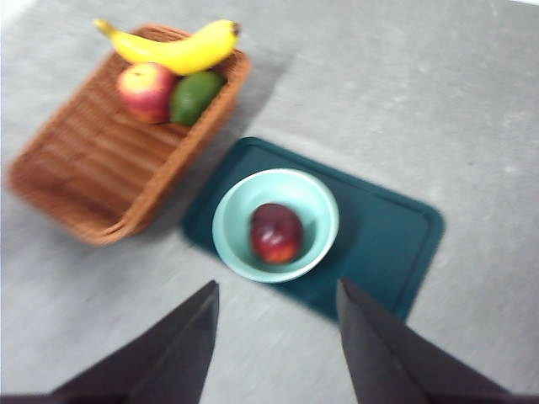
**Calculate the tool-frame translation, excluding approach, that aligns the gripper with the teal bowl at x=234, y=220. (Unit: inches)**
Move 1.8 inches to the left and 3.7 inches down.

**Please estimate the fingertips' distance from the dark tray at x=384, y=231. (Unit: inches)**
12.2 inches.

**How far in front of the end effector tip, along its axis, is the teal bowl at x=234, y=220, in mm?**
267 millimeters along the approach axis.

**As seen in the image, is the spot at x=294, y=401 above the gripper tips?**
No.

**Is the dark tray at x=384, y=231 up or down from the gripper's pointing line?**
The gripper should go down.

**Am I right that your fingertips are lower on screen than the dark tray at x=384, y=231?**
Yes.

